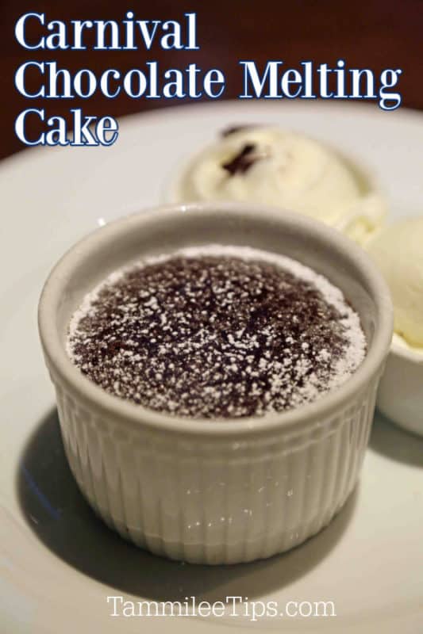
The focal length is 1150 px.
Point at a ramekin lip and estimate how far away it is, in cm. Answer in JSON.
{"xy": [214, 425], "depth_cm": 26.0}
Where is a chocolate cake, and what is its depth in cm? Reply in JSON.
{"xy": [217, 334], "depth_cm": 29.3}
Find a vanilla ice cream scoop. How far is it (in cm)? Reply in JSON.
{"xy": [284, 178], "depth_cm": 38.9}
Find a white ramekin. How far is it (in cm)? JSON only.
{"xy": [213, 457], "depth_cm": 26.5}
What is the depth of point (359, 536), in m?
0.305
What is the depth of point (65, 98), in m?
0.506
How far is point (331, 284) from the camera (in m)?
0.317
